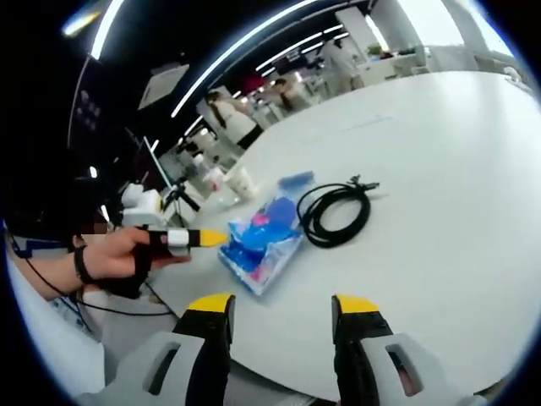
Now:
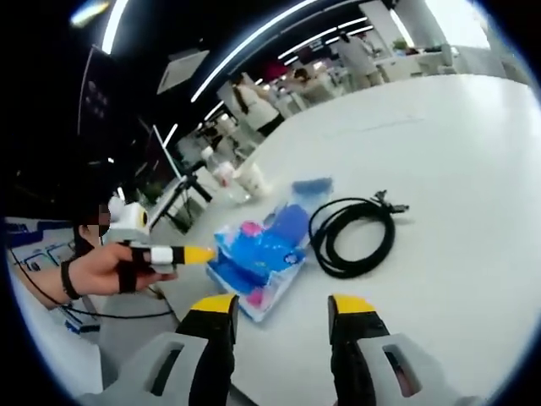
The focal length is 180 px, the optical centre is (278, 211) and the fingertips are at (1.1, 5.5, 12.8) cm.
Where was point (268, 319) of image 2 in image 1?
[268, 294]
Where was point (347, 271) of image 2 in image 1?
[331, 240]
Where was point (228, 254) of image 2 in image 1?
[239, 239]
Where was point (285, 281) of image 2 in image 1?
[284, 256]
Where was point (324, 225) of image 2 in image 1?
[310, 209]
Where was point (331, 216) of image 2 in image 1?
[315, 201]
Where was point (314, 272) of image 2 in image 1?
[308, 250]
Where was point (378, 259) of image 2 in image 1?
[355, 230]
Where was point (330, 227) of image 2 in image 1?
[315, 210]
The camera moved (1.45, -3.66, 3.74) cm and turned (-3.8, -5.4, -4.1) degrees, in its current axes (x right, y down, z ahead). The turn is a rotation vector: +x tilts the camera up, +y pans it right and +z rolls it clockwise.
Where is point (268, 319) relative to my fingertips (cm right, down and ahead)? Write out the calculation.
Match in image 1: (268, 294)
Lens distortion: too large to triangulate
Estimated depth ~ 19.4 cm
Right of the camera ~ -1.2 cm
Down from the camera ~ 13.5 cm
Offset = (right, down, depth) - fingertips = (-1.2, 13.5, 19.4) - (1.1, 5.5, 12.8) = (-2.3, 8.0, 6.6) cm
Between the fingers? no
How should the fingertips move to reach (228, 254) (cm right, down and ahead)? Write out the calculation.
Match in image 1: (239, 239)
Lens distortion: small
Without the rotation = (239, 239) rotated by (3.8, 5.4, 4.1) degrees = (255, 224)
Shift in y = 224 - 254 = -30 px
Pixels from centre = 224 - 211 = 13 px
Depth = (focal length * move down - pixels from centre * move ahead) / shift = (180 * (-3.66) - 13 * 3.74) / (-30) = (-658.8 - 48.62) / (-30) = -707.42 / (-30) = 23.6 cm
Right of the camera ~ -6.8 cm
Down from the camera ~ 5.9 cm
Offset = (right, down, depth) - fingertips = (-6.8, 5.9, 23.6) - (1.1, 5.5, 12.8) = (-7.9, 0.4, 10.8) cm
Between the fingers? no
